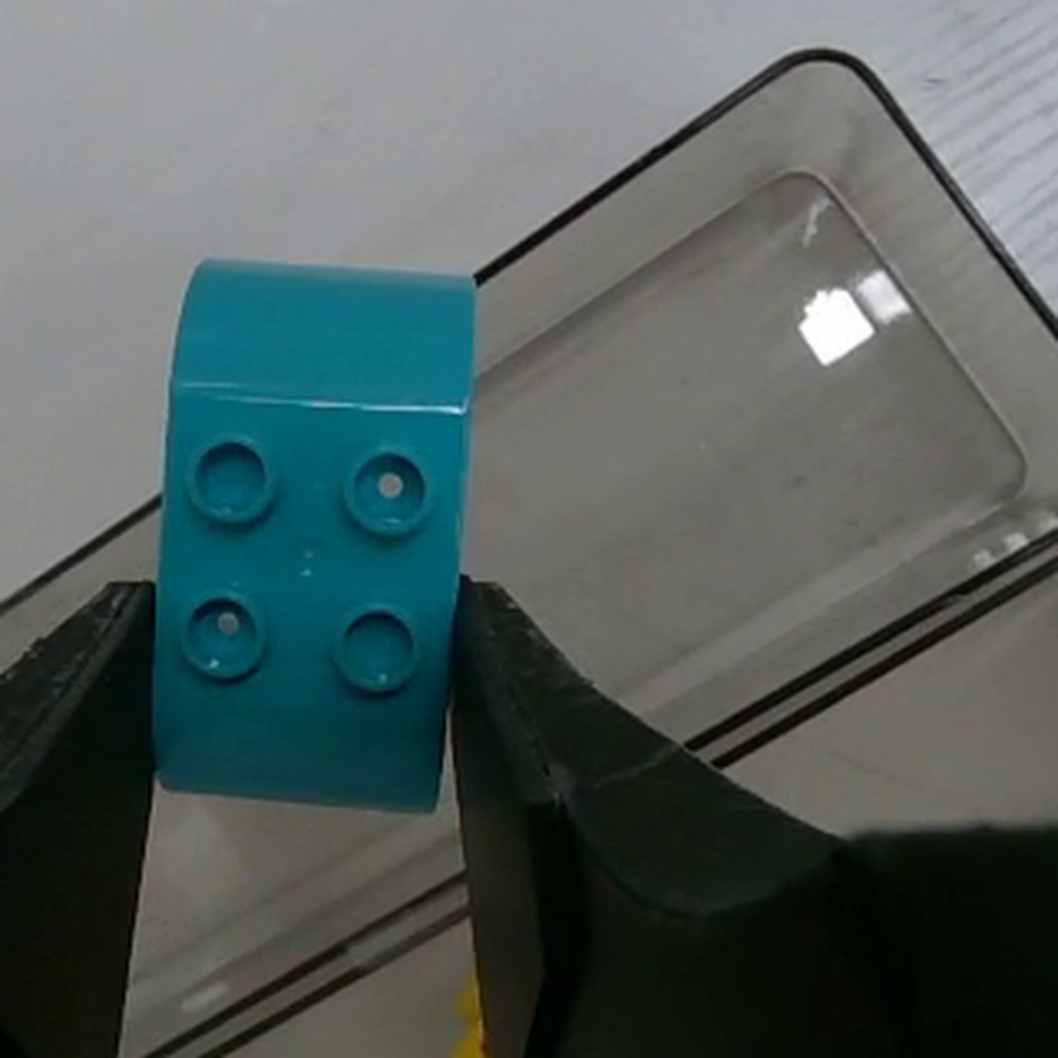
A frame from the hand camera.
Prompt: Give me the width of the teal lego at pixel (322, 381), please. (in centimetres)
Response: 3.2 centimeters

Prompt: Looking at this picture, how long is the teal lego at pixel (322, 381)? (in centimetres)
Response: 6.0 centimeters

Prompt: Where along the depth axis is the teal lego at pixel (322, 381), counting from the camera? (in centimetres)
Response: 14.0 centimeters

